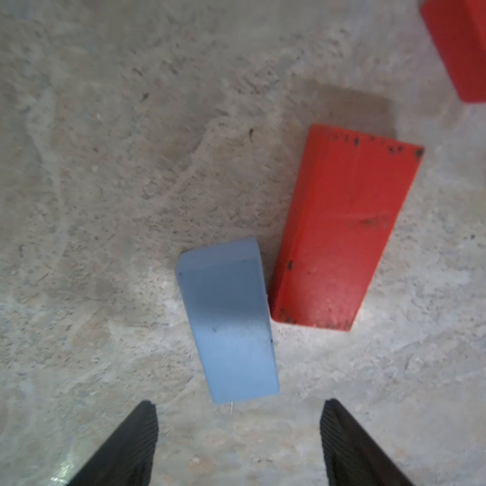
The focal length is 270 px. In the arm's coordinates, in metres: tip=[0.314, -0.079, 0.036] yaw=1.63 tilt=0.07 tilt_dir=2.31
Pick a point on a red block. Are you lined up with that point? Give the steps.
Red block: pixel (338, 227)
Going straight down, the gripper lands at: (239, 382)
Offset right in the picture ≈ 0.031 m
Offset up in the picture ≈ 0.059 m
Picture right, in the arm's axes = (cos(yaw), sin(yaw)) = (cos(1.63), sin(1.63)) = (-0.059, 0.998)
Picture up, in the arm's axes = (-sin(yaw), cos(yaw)) = (-0.998, -0.059)
Move = offset right × picture right + offset up × picture up = 0.031 × (-0.059, 0.998) + 0.059 × (-0.998, -0.059) = (-0.061, 0.027) m
Goal = tip + move = (0.314, -0.079) + (-0.061, 0.027) = (0.253, -0.052) m
Length of the move = √((-0.061)² + 0.027²) = 0.067 m
Lined up (within 0.02 m)? 0.067 ≥ 0.02, so no
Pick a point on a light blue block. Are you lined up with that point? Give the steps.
Light blue block: pixel (228, 324)
Going straight down, the gripper lands at: (239, 382)
Offset right in the picture ≈ -0.003 m
Offset up in the picture ≈ 0.026 m
Picture right, in the arm's axes = (cos(yaw), sin(yaw)) = (cos(1.63), sin(1.63)) = (-0.059, 0.998)
Picture up, in the arm's axes = (-sin(yaw), cos(yaw)) = (-0.998, -0.059)
Move = offset right × picture right + offset up × picture up = -0.003 × (-0.059, 0.998) + 0.026 × (-0.998, -0.059) = (-0.026, -0.005) m
Goal = tip + move = (0.314, -0.079) + (-0.026, -0.005) = (0.288, -0.084) m
Length of the move = √((-0.026)² + (-0.005)²) = 0.026 m
Lined up (within 0.02 m)? 0.026 ≥ 0.02, so no
